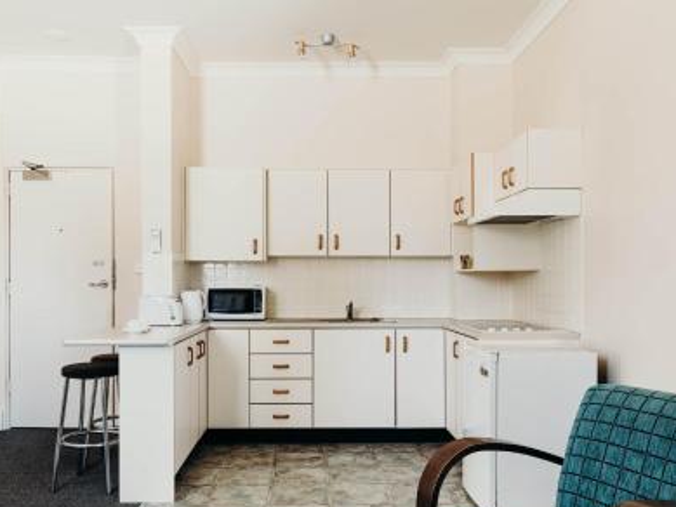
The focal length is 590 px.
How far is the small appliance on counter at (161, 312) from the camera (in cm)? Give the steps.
Endpoints: (139, 310), (182, 310)
Actual size ≈ 28.1 cm
Size in the image = 182 - 139 = 43 px
Distance from the camera = focal length · actual size / size in the image = 590 · 28.1 / 43 = 385.6 cm
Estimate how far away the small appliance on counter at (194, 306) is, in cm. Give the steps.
Endpoints: (192, 289), (192, 323)
Actual size ≈ 23.9 cm
Size in the image = 323 - 289 = 34 px
Distance from the camera = focal length · actual size / size in the image = 590 · 23.9 / 34 = 414.7 cm
